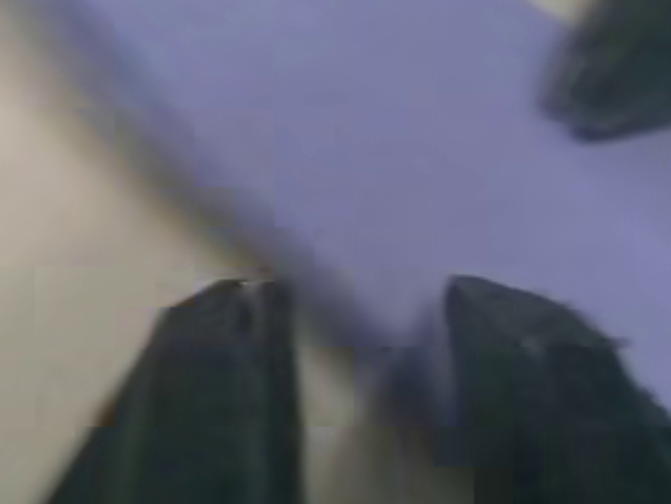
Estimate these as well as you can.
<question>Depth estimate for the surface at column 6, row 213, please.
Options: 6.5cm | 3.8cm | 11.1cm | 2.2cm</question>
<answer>11.1cm</answer>
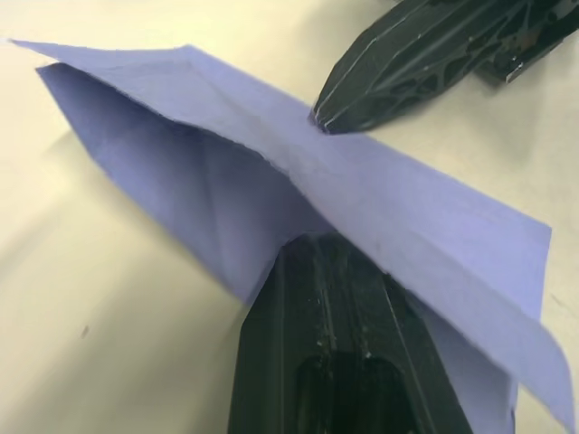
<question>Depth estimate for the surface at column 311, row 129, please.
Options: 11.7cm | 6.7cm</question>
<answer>11.7cm</answer>
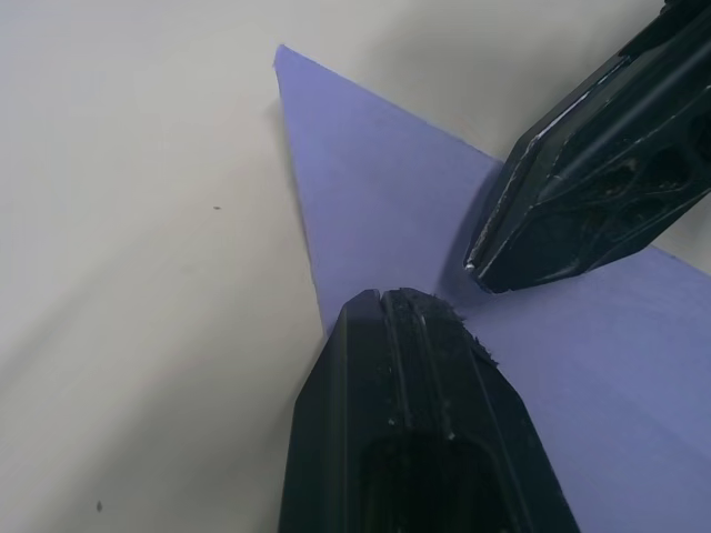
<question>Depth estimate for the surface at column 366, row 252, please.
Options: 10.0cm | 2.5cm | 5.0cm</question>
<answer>10.0cm</answer>
